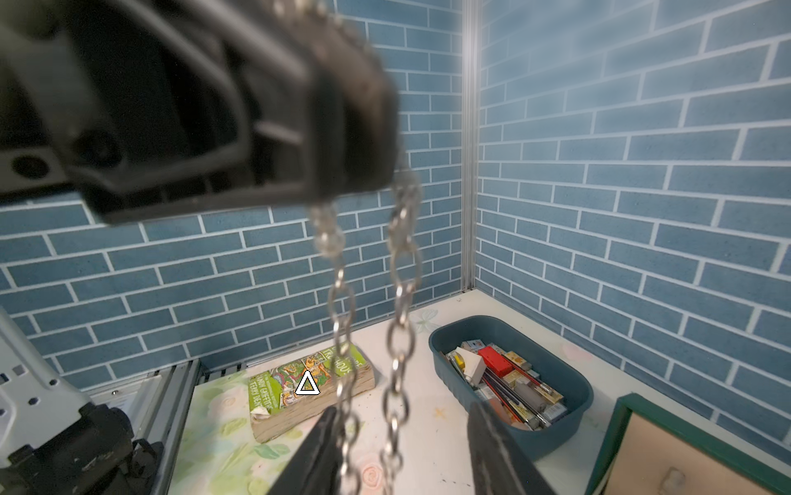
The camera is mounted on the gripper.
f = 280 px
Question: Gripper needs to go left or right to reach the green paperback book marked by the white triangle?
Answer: Left

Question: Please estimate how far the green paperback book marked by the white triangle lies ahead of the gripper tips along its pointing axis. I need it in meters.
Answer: 0.274 m

